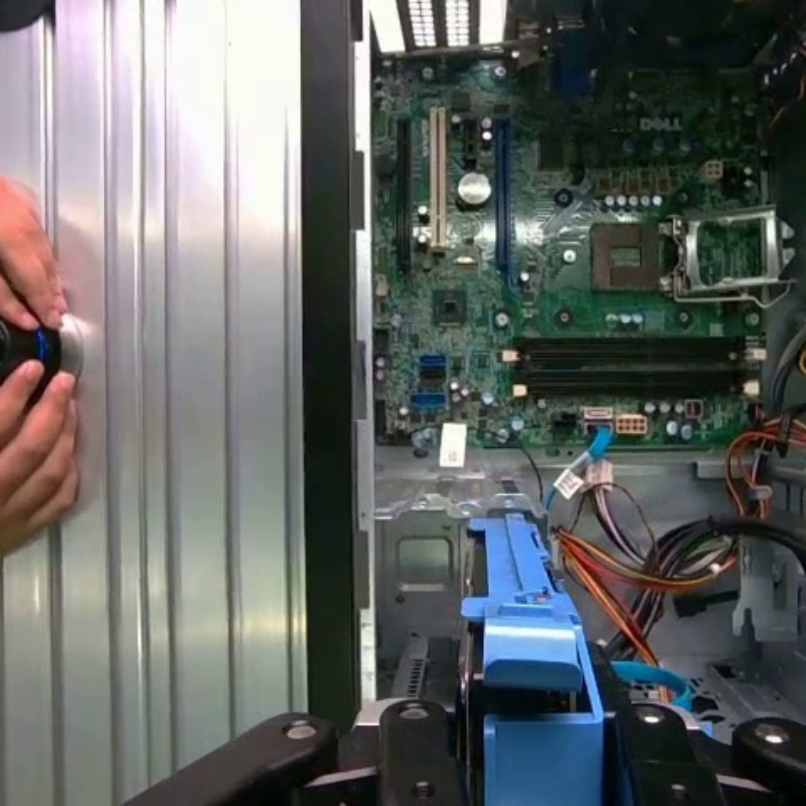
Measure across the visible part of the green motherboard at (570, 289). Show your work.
Real size ≈ 21.9 cm
Opposite edges: (570, 93), (570, 444)
Size in the image = 444 - 93 = 351 px
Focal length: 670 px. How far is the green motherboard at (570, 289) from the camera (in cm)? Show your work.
Depth = focal length * real size / size in the image = 670 * 21.9 / 351 = 41.8 cm
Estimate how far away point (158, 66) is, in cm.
42.9
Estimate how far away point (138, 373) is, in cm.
43.6
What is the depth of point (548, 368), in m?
0.411
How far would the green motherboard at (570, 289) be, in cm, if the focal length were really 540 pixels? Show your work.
Depth = focal length * real size / size in the image = 540 * 21.9 / 351 = 33.7 cm
